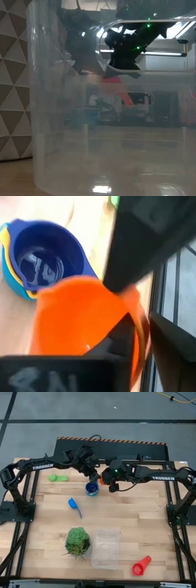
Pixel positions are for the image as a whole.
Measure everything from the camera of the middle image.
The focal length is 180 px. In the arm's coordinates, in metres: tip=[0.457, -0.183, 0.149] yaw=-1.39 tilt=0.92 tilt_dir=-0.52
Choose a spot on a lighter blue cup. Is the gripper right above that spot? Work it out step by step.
Lighter blue cup: at (10, 282)
Where the gripper would land: (105, 328)
Error right in the picture ≈ -0.059 m
Error up in the picture ≈ 0.047 m
Picture right, in the arm's axes = (cos(yaw), sin(yaw)) = (cos(-1.39), sin(-1.39)) = (0.180, -0.984)
Picture up, in the arm's axes = (-sin(yaw), cos(yaw)) = (0.984, 0.180)
Move = error right * picture right + error up * picture up = -0.059 * (0.180, -0.984) + 0.047 * (0.984, 0.180) = (0.036, 0.067) m
New position = tip + move = (0.457, -0.183) + (0.036, 0.067) = (0.493, -0.116) m
Length of the move = sqrt(0.036^2 + 0.067^2) = 0.076 m
Lined up (within 0.02 m)? 0.076 >= 0.02, so no
